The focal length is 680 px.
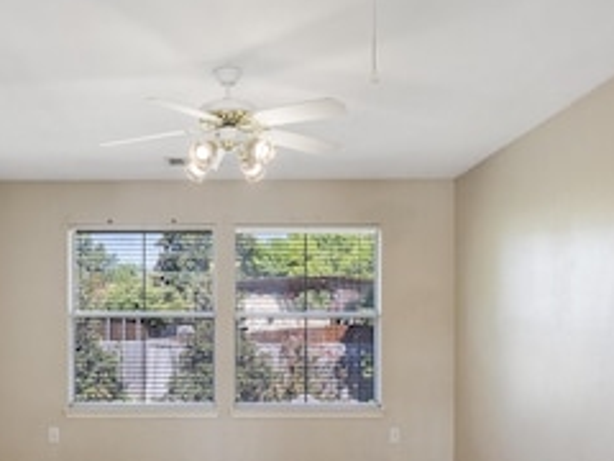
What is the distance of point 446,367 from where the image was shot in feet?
18.4

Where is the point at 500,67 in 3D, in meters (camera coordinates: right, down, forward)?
(0.86, -0.72, 3.44)

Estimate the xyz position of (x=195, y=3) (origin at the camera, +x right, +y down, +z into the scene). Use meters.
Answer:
(-0.42, -0.80, 2.60)

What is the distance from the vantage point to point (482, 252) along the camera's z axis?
5215mm

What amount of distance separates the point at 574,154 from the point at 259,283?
2.56 meters

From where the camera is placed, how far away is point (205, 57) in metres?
3.10

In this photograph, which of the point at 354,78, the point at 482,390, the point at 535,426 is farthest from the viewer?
the point at 482,390

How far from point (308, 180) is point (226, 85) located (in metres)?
2.29

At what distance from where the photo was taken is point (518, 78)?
11.8 ft

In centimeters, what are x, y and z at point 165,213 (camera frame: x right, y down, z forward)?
(-117, -11, 551)

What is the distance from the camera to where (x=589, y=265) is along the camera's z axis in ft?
12.3

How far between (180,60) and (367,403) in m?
3.42

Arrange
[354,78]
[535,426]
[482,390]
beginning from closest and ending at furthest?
[354,78] → [535,426] → [482,390]

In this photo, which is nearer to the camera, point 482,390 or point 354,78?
point 354,78

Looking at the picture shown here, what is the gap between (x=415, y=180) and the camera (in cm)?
577

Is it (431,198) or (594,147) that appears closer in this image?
(594,147)

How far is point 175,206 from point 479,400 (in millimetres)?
2782

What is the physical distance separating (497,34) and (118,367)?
12.4 feet

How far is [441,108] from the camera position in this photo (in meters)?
4.01

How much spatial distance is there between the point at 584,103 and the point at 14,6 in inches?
112

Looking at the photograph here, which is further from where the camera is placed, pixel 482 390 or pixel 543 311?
pixel 482 390

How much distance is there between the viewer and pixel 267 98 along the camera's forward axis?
3.69 metres

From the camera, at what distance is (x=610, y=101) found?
12.1 ft
